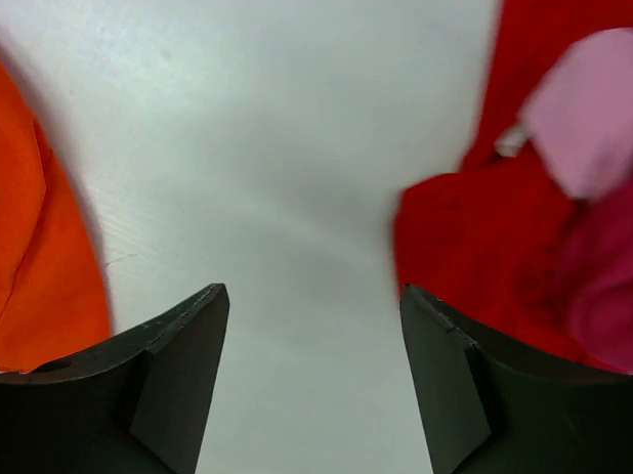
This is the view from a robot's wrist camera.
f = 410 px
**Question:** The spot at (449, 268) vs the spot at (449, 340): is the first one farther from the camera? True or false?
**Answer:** true

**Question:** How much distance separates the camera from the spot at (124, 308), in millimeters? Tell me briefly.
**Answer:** Close to 287 millimeters.

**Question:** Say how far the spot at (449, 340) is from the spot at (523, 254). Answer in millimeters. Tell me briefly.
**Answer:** About 270 millimeters, straight-line.

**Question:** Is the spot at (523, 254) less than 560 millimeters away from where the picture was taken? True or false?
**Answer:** true

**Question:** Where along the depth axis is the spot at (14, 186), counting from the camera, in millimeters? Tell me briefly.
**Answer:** Its depth is about 236 millimeters.

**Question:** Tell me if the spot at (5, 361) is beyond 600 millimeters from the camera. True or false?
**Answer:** false

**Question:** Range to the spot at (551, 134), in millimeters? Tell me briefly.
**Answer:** Roughly 265 millimeters from the viewpoint.

